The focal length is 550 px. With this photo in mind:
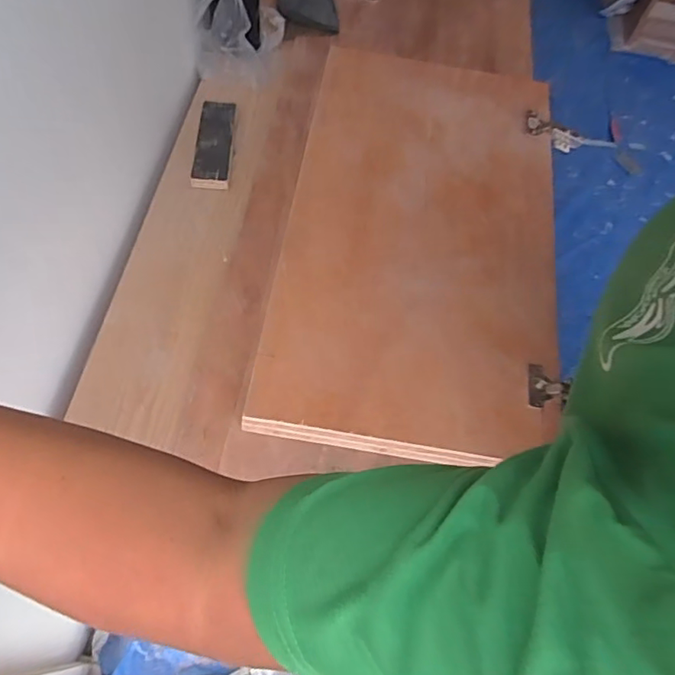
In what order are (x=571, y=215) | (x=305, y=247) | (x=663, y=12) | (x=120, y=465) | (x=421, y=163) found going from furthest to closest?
(x=663, y=12)
(x=571, y=215)
(x=421, y=163)
(x=305, y=247)
(x=120, y=465)

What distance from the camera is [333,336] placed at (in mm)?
737

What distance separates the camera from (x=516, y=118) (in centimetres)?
95.8

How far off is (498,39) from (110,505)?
45.43 inches

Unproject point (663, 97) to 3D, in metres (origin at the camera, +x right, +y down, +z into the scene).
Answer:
(1.190, -0.878, 2.002)

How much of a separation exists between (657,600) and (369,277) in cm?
65.6

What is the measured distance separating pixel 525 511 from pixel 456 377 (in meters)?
0.546

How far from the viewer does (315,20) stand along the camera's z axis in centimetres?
104.3

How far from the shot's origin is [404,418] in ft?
2.287

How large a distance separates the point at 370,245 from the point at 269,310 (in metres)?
0.185

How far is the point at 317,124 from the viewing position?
916 mm

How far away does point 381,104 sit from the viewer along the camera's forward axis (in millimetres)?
947

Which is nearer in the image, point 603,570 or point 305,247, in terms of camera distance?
point 603,570

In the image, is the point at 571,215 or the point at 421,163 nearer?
the point at 421,163

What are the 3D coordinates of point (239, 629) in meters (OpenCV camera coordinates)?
(-0.044, 0.130, 0.243)

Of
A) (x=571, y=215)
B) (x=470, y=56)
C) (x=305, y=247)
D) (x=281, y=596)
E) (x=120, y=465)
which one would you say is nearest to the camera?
(x=281, y=596)

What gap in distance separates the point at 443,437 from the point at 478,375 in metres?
0.107

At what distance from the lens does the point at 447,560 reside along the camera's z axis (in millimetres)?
197

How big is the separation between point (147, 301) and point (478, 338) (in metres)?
0.461

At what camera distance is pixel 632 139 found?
1.911 meters

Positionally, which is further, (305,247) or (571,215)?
(571,215)

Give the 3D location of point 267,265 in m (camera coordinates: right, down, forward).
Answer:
(-0.103, -0.106, 0.807)

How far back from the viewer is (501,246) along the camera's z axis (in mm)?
831
